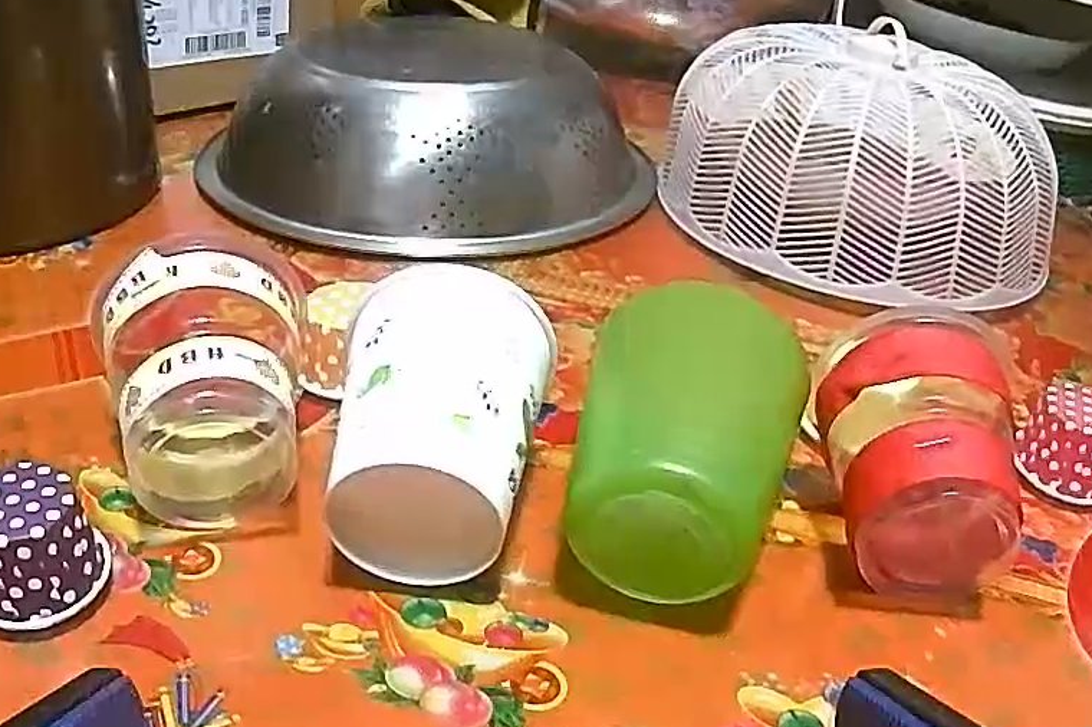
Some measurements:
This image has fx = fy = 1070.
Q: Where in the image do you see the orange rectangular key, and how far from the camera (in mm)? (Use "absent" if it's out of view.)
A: absent
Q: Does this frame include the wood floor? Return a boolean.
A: False
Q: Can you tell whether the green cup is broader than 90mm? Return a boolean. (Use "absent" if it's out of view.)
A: False
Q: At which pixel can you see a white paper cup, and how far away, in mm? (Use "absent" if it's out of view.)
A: <438, 444>, 289mm
